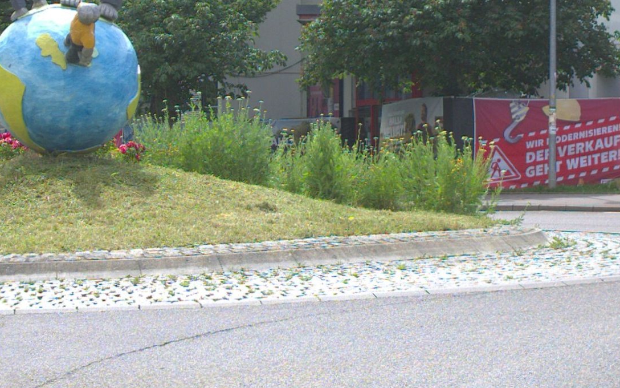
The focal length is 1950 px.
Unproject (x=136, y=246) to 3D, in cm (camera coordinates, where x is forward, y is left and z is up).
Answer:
(1883, 168, -50)

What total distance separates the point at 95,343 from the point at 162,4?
3435 centimetres

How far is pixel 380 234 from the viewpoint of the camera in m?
20.1

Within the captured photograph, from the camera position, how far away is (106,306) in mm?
15838

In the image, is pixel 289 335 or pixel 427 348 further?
pixel 289 335

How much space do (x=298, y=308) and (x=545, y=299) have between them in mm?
2186

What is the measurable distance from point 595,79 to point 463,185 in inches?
1002

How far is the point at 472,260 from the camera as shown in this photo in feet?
63.4

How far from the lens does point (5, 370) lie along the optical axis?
39.8ft

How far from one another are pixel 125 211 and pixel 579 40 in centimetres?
2361

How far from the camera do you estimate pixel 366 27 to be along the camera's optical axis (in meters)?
41.3

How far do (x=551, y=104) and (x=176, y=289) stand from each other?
84.0 ft

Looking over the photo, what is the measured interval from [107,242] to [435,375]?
774 centimetres

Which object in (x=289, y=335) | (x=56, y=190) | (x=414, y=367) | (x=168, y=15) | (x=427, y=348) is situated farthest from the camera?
(x=168, y=15)

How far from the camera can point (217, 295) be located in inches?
639

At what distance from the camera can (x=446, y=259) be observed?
763 inches

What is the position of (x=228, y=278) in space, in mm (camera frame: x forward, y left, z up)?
(17739, 739, -759)

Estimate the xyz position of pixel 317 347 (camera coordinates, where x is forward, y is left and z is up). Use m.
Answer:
(13.03, -0.05, -1.02)

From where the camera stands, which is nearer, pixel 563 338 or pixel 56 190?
pixel 563 338

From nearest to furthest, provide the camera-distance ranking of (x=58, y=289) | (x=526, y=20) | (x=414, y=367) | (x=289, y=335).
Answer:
(x=414, y=367)
(x=289, y=335)
(x=58, y=289)
(x=526, y=20)

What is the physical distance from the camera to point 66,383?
1160 cm

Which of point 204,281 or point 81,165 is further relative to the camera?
point 81,165

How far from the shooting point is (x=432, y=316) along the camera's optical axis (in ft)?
48.8
